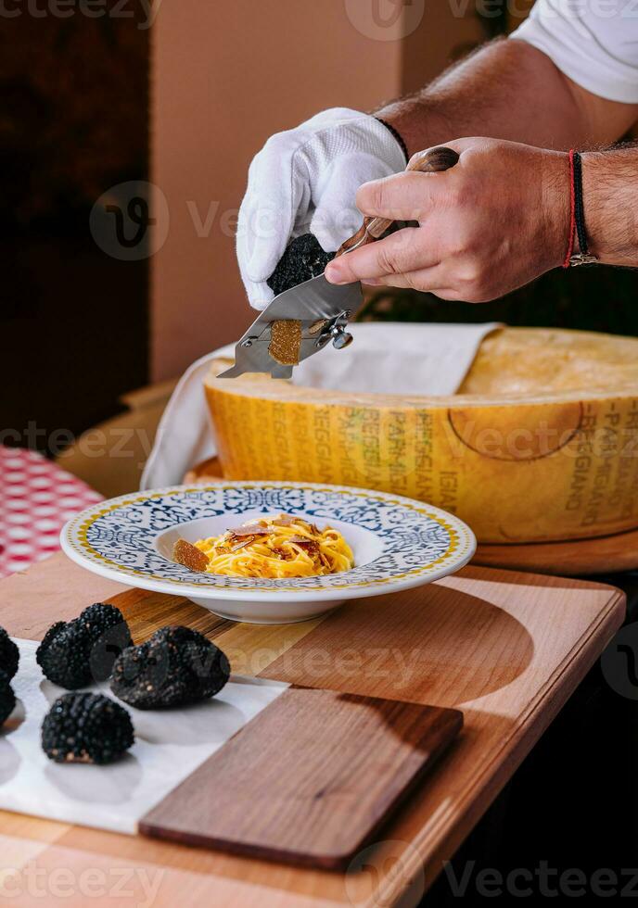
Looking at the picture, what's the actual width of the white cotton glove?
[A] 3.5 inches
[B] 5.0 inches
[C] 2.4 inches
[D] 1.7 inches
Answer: A
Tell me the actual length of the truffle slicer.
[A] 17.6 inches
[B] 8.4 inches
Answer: B
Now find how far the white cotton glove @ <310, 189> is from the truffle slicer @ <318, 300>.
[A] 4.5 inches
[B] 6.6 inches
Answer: A
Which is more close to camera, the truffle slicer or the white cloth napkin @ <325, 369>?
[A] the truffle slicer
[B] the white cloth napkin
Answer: A
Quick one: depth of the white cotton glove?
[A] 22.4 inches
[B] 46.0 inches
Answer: B
